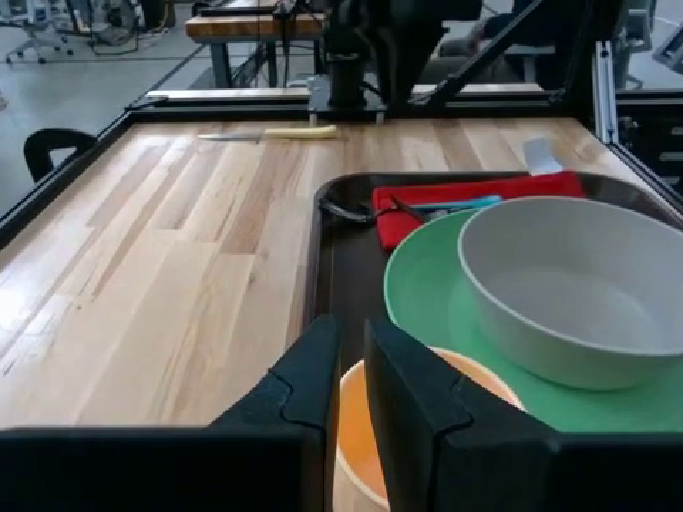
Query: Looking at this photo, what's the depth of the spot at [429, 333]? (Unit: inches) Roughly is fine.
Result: 14 inches.
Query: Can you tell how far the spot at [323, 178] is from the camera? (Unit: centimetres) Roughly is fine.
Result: 60 centimetres.
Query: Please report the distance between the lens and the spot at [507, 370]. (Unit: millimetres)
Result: 330 millimetres.
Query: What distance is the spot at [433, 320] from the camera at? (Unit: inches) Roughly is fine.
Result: 15 inches.
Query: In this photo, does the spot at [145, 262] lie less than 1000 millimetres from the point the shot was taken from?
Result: Yes.
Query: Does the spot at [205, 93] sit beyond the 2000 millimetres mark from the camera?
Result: No.
